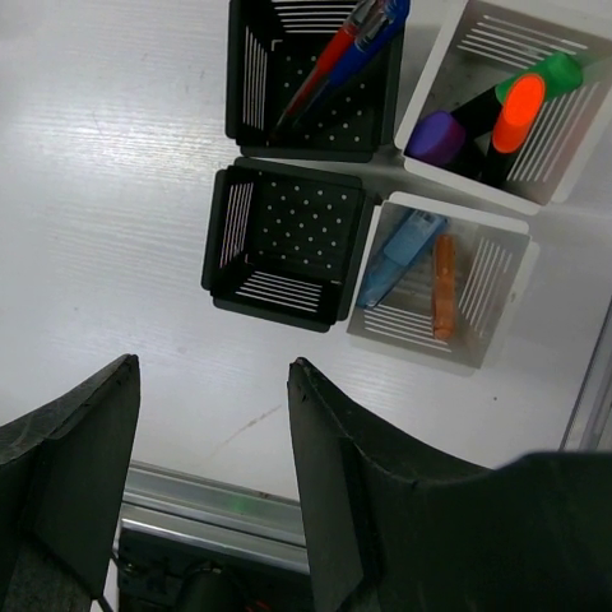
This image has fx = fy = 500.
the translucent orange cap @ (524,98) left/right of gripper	right
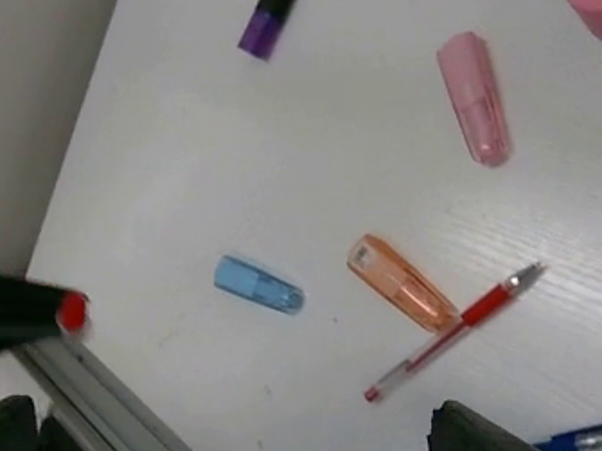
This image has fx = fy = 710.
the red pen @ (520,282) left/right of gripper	right
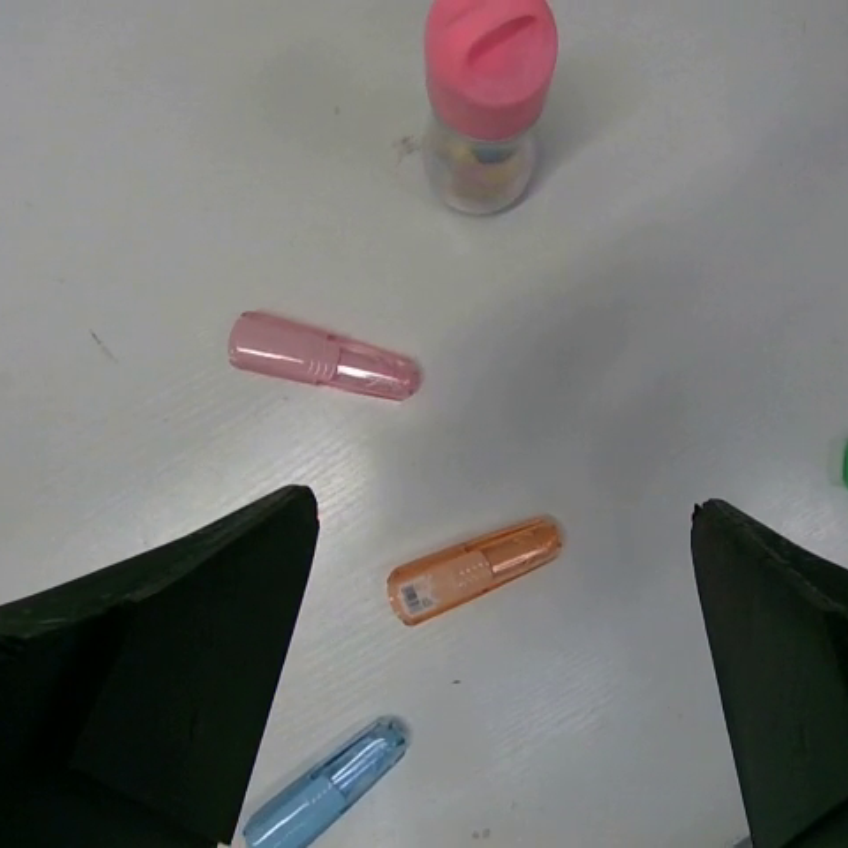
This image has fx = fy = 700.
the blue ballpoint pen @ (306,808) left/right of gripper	left
